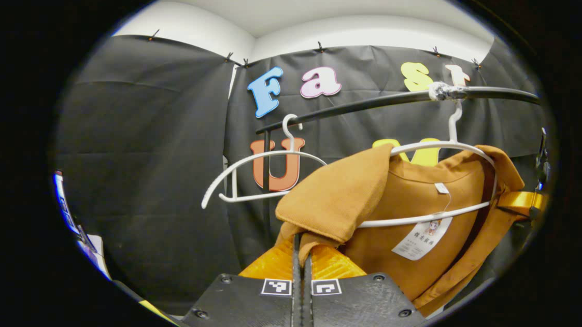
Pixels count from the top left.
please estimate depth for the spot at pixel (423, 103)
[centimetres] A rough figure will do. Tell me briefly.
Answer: It's roughly 57 centimeters from the lens.
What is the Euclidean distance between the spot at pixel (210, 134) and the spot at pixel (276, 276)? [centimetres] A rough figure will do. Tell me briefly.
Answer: 92 centimeters or so.
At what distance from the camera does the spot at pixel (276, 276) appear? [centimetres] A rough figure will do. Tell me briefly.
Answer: About 8 centimeters from the camera.
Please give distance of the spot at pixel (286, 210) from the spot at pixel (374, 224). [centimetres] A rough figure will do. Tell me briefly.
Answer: They're about 10 centimeters apart.
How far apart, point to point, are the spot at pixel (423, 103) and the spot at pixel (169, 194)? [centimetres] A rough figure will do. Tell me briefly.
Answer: Just about 133 centimeters.
